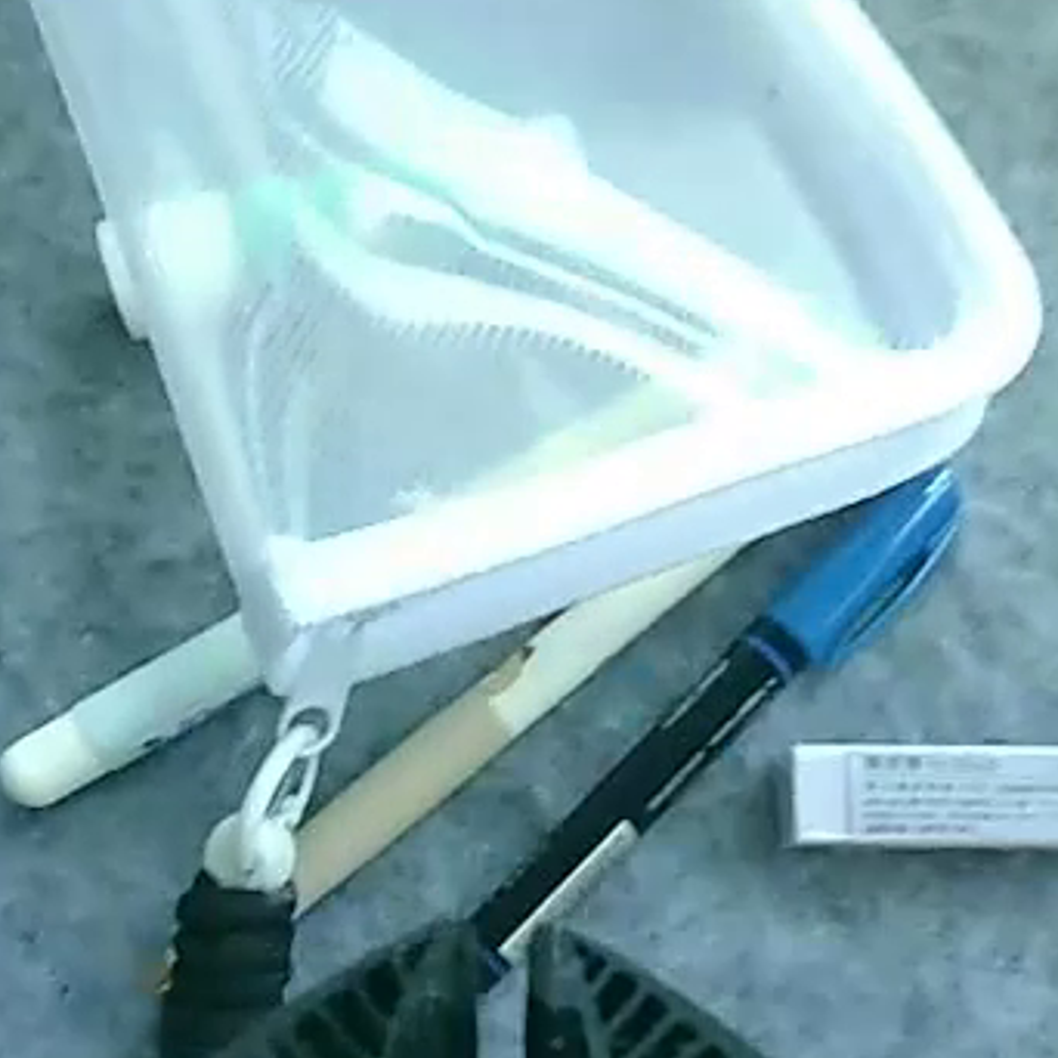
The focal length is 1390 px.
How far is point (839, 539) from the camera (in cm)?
22.7
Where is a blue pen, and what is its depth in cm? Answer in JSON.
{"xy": [700, 725], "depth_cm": 21.7}
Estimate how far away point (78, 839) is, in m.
0.217
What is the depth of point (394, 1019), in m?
0.113
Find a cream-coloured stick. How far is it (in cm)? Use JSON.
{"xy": [447, 744], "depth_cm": 21.5}
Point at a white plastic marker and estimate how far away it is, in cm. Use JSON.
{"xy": [119, 725], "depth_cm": 21.3}
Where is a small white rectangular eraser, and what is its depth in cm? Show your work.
Position in the image: (985, 799)
Opposite edges: (983, 747), (983, 849)
Apparent span = 849 − 747 = 102 px
Physical span ≈ 1.5 cm
Depth = focal length × physical span ÷ apparent span = 1390 × 1.5 ÷ 102 = 20.4 cm
